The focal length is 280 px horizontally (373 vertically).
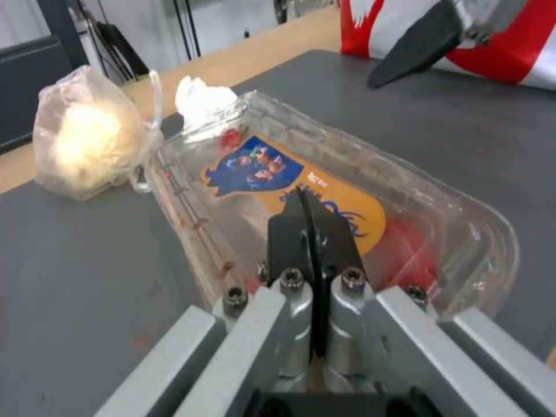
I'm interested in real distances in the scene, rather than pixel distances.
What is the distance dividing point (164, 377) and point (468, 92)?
0.302 metres

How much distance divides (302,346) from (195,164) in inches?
8.28

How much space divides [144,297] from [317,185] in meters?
0.133

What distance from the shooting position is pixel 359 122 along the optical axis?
26.1 cm

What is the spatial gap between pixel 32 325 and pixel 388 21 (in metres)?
0.376

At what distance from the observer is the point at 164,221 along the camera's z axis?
0.214 meters

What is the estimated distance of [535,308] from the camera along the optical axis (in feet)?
0.390

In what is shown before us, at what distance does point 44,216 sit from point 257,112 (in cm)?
21.6

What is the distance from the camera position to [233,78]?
0.456m

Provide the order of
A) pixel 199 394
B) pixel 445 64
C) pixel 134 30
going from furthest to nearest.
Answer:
1. pixel 134 30
2. pixel 445 64
3. pixel 199 394

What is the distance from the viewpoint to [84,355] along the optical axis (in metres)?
0.145

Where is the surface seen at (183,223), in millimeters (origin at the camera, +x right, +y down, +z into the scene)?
(-70, 7, 208)

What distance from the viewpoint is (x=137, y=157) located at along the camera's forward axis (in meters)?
0.259

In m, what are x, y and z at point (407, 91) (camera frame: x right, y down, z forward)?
(0.133, -0.092, 0.288)

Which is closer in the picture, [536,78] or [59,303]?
[59,303]

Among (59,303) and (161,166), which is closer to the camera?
(59,303)

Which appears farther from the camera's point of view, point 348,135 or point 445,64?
point 445,64

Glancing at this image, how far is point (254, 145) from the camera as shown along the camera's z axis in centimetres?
27.8

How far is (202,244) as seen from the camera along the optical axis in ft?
0.626

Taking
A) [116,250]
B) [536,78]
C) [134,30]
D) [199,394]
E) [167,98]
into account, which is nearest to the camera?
[199,394]

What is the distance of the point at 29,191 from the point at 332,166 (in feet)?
1.036

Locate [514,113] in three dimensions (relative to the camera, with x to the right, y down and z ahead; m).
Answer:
(0.187, -0.057, 0.220)

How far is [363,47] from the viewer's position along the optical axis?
37.9 cm
